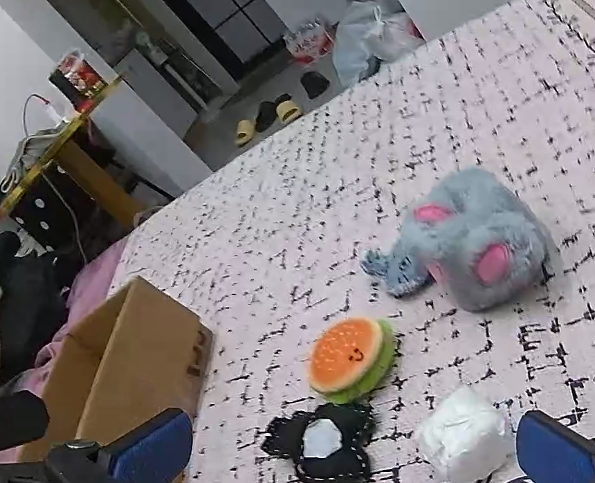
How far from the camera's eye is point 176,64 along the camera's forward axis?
3367 mm

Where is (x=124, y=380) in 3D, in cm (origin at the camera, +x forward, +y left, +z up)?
(38.2, 13.8, -10.6)

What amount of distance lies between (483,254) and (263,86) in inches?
116.16

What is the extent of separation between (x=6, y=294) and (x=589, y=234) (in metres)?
1.01

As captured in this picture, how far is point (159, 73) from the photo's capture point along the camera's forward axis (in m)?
3.25

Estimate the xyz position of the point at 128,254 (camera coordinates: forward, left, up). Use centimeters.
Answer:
(93.6, 31.8, -2.1)

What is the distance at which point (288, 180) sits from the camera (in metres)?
0.66

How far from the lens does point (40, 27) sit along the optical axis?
178.5 cm

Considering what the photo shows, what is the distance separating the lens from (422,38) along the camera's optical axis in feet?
5.30

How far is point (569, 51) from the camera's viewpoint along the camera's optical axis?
443mm

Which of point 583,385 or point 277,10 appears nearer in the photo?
point 583,385

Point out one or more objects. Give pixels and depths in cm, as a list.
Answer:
- white crumpled wad (465, 440): 22.7 cm

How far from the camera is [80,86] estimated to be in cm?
128.9

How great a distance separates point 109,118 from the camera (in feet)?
6.29

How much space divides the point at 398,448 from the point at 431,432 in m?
0.05

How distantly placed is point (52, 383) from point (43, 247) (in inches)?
59.39

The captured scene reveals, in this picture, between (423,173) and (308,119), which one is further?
(308,119)

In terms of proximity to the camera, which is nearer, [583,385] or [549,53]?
[583,385]
